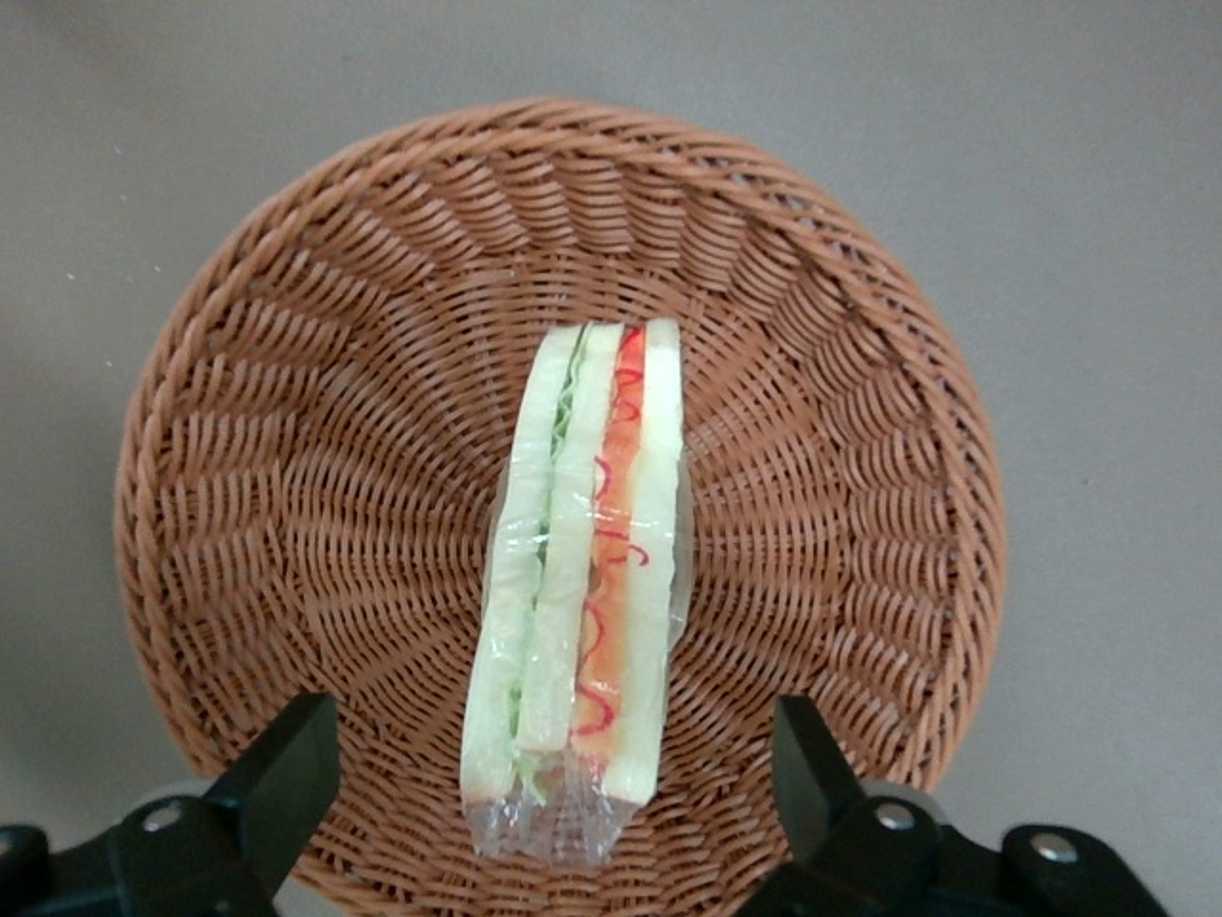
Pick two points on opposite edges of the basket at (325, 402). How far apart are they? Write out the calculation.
Actual span ≈ 28.8 cm
Opposite edges: (117, 507), (999, 507)
Span in pixels = 999 - 117 = 882 px
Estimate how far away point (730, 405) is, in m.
0.270
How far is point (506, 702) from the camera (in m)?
0.177
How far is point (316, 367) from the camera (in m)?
0.276
